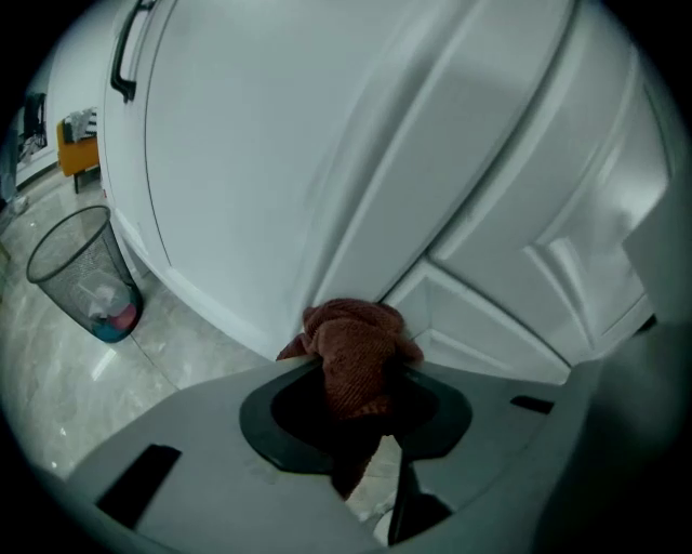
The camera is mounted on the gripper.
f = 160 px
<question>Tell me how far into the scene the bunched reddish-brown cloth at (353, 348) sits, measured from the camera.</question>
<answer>It's 3.3 in away.</answer>
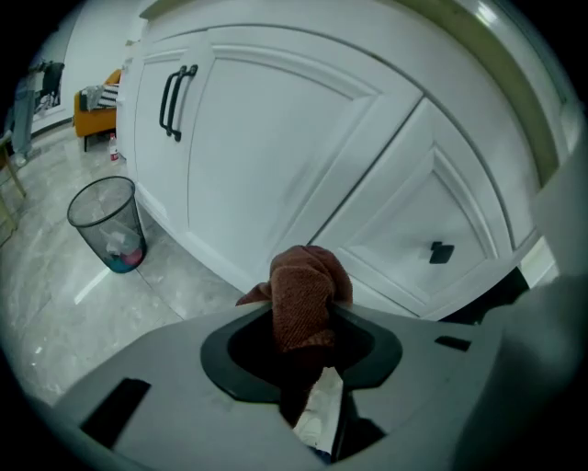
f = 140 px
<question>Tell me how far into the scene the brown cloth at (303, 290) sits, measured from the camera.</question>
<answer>It's 3.3 in away.</answer>
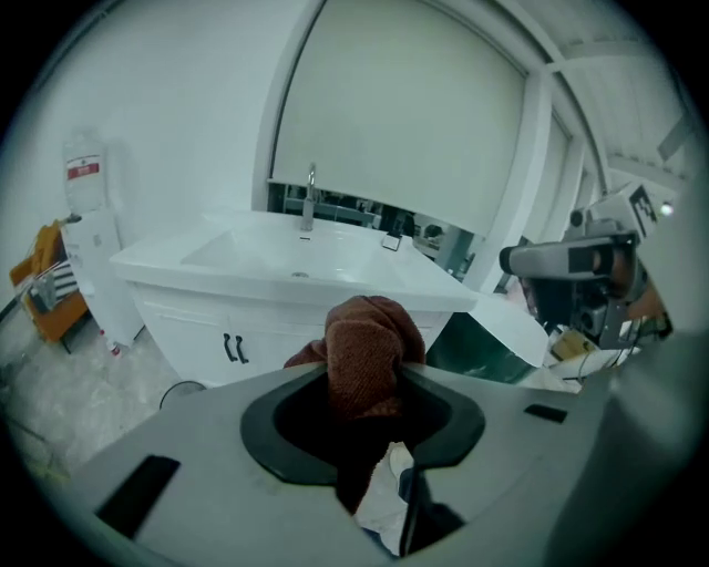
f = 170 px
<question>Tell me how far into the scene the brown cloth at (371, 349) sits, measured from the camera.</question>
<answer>It's 3.4 in away.</answer>
